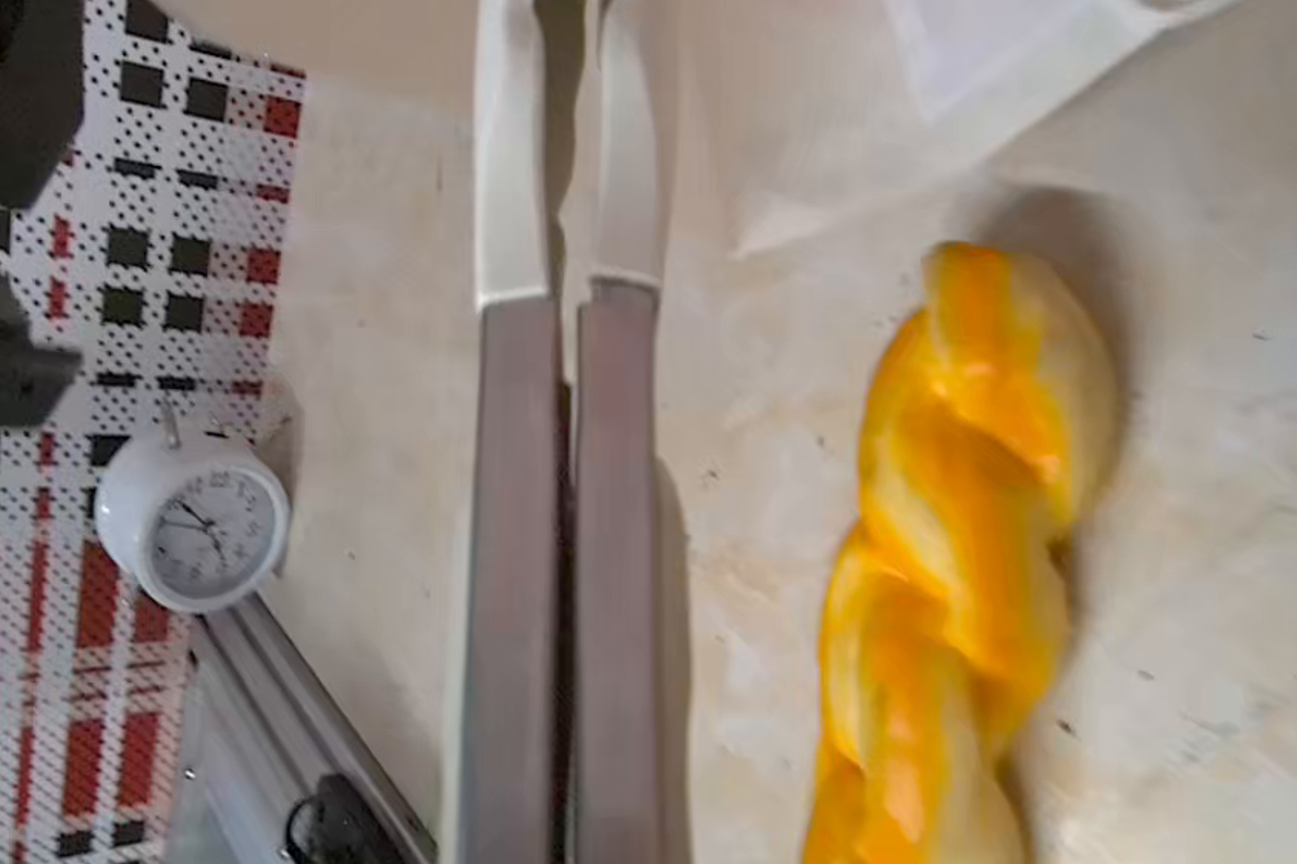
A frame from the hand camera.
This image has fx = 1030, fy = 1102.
Suppose a light puff of air blows the white alarm clock slightly toward the camera's left. Do the white alarm clock and the twisted braid end up further apart or closer together? Answer: Further apart.
A robot reported the twisted braid as the less distant object compared with the white alarm clock. Was that report accurate? Answer: Yes.
A cursor meant for the twisted braid was placed on the white alarm clock by mistake. Which direction, as seen in this photo, corrects it: right or left? Answer: Right.
